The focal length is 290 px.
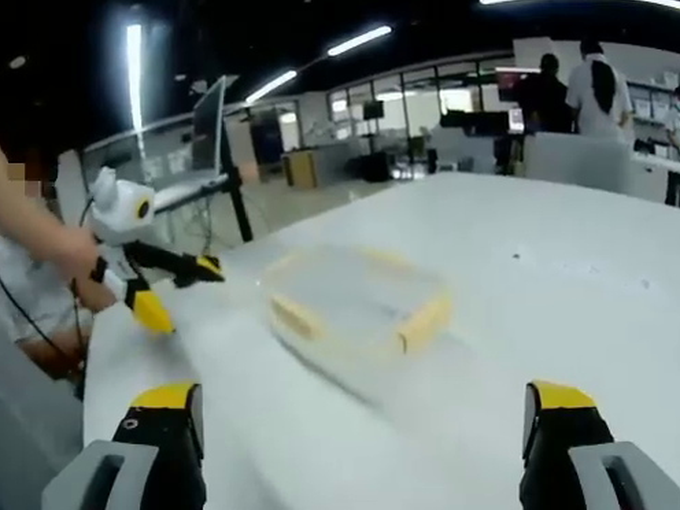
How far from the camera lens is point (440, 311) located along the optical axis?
0.681 feet

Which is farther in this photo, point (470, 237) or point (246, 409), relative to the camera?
point (470, 237)

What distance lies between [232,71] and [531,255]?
5285 mm

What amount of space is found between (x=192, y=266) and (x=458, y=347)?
0.329 m

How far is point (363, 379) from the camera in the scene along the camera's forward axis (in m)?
0.239

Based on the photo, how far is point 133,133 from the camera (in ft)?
12.978

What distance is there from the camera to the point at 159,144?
4.272 metres

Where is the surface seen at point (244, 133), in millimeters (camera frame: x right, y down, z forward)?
(-1869, -2317, 5045)

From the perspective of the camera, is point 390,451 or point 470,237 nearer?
point 390,451

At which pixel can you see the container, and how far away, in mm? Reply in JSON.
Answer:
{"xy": [354, 300], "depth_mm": 357}

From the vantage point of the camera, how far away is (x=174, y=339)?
32.9 cm

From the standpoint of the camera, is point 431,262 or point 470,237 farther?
point 470,237

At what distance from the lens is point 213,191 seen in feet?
2.042

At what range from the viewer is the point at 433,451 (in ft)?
0.523

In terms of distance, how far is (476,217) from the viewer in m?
0.557

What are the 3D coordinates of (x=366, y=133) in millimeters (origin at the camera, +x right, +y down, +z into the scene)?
(455, -2166, 4849)

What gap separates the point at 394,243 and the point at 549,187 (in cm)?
61.8

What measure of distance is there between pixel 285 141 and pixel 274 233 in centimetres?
536.4
